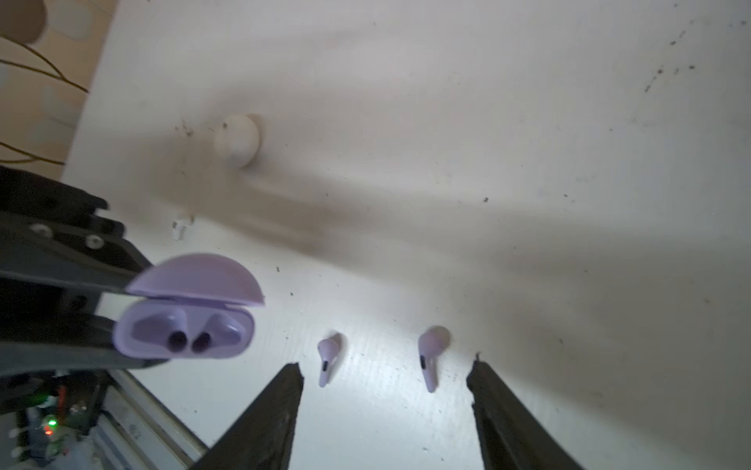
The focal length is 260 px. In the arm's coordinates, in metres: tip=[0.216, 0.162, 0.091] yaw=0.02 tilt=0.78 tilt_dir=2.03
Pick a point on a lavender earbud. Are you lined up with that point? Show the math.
Lavender earbud: pixel (434, 340)
Where the gripper would land if lowered straight down: (428, 341)
Offset right in the picture: about 0.003 m
Offset up in the picture: about 0.001 m
Picture right, in the arm's axes = (cos(yaw), sin(yaw)) = (cos(0.02), sin(0.02)) = (1.000, 0.020)
Picture up, in the arm's axes = (-sin(yaw), cos(yaw)) = (-0.020, 1.000)
Move = offset right * picture right + offset up * picture up = 0.003 * (1.000, 0.020) + 0.001 * (-0.020, 1.000) = (0.003, 0.001) m
Goal = tip + move = (0.216, 0.162) + (0.003, 0.001) = (0.219, 0.163) m
Distance to move = sqrt(0.003^2 + 0.001^2) = 0.003 m
Lined up (within 0.02 m)? 0.003 < 0.02, so yes
